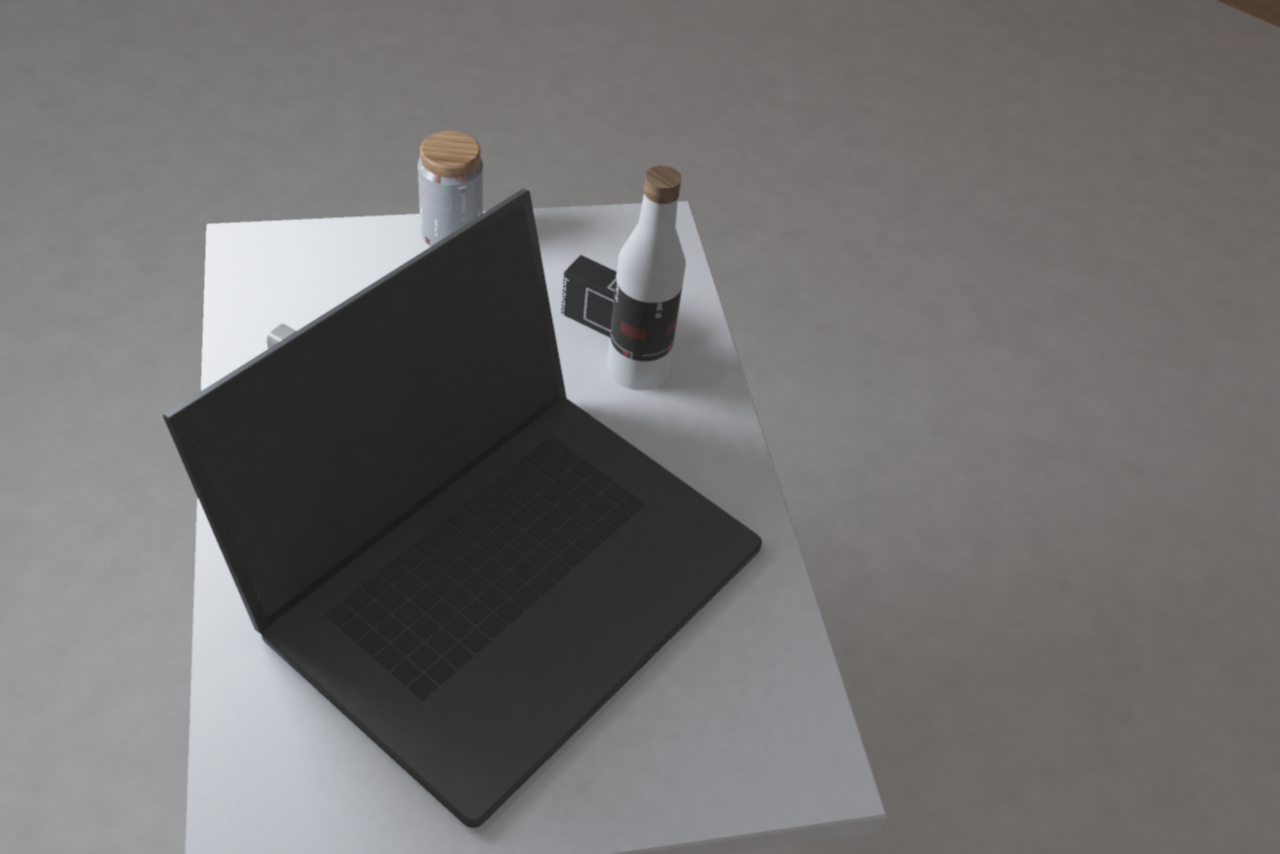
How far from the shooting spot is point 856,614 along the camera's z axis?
2.213 m

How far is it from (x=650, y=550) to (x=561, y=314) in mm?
302

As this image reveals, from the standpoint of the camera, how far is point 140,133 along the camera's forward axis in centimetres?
285.9

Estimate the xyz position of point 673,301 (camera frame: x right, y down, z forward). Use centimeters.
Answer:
(3.0, -11.2, 117.5)

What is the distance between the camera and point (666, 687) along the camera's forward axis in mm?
1044

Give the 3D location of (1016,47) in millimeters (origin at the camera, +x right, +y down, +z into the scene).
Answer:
(976, -983, 3417)

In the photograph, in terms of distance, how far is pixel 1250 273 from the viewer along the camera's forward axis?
9.520ft

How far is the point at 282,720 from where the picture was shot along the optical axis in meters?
0.994

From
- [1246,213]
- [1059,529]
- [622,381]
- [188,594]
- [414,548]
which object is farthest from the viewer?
[1246,213]

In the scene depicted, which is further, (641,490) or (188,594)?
(188,594)

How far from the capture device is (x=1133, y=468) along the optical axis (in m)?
2.489

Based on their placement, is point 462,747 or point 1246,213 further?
point 1246,213

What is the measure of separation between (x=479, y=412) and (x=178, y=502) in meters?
1.281

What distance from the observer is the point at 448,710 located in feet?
3.279

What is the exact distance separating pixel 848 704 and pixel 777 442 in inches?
55.70

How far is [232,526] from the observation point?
968 millimetres

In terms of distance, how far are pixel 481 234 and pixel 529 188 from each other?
6.042ft
